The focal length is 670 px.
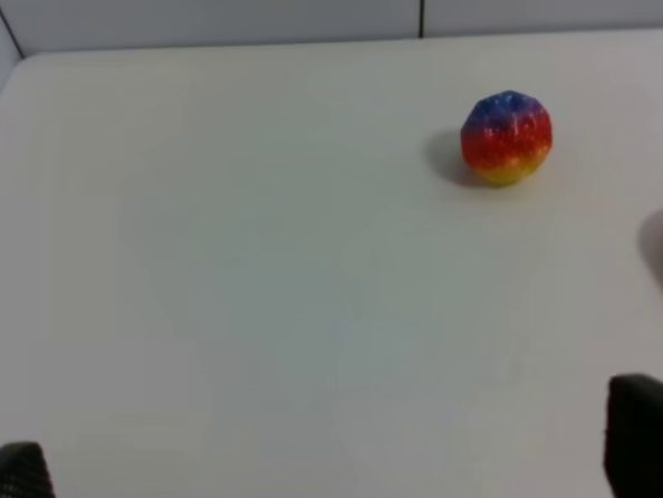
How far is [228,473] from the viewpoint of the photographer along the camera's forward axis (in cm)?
40.4

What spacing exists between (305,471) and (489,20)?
1.678 ft

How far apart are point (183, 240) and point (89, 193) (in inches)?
4.05

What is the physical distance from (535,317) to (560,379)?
0.050 meters

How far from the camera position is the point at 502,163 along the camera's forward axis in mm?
539

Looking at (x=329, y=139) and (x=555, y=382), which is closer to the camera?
(x=555, y=382)

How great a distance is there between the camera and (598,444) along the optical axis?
15.89 inches

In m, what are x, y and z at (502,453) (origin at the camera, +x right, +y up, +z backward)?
(0.102, -0.122, -0.405)

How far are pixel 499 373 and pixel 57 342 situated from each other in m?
0.301

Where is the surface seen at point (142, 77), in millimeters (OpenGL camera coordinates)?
(-189, 171, -685)

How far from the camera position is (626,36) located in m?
0.715

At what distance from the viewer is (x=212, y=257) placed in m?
0.522

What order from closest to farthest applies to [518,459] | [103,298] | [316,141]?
[518,459]
[103,298]
[316,141]

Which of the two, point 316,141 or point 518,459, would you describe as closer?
point 518,459

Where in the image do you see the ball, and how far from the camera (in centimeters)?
[508,136], 53.1 centimeters

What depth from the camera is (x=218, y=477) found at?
0.403m

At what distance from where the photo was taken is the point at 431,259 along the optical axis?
0.513m

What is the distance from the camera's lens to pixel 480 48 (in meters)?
0.707
